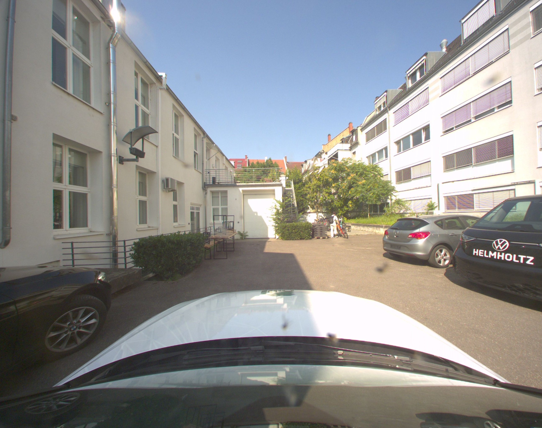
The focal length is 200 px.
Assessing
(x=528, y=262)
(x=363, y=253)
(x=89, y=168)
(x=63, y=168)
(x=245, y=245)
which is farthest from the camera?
(x=245, y=245)

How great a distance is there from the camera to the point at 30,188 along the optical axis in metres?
4.30

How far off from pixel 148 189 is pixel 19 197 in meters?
4.84

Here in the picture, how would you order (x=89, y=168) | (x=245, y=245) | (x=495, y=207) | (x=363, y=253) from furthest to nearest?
1. (x=245, y=245)
2. (x=363, y=253)
3. (x=89, y=168)
4. (x=495, y=207)

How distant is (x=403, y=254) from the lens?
6051 mm

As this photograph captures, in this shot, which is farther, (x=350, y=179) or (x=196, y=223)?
(x=350, y=179)

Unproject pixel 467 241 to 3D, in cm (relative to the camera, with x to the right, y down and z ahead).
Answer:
(380, 55, 400)

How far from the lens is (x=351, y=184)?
824 inches

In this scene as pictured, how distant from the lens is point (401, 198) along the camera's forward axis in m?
20.1

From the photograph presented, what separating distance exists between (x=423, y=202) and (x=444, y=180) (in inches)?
99.6

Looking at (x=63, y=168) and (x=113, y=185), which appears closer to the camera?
(x=63, y=168)

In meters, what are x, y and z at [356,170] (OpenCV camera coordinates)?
(8.69, -4.44, 21.69)

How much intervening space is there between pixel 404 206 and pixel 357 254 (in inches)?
556

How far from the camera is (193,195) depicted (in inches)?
512

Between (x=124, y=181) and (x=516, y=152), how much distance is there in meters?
19.4

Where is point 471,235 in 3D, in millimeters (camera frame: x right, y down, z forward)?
(3886, 447, 4005)

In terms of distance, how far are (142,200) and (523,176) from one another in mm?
19427

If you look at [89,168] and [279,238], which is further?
[279,238]

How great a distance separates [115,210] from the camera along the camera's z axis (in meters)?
6.30

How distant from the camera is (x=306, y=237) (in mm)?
13042

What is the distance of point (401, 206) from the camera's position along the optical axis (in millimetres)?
18386

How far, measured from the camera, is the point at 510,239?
332 centimetres

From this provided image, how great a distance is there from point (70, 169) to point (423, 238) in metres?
10.0
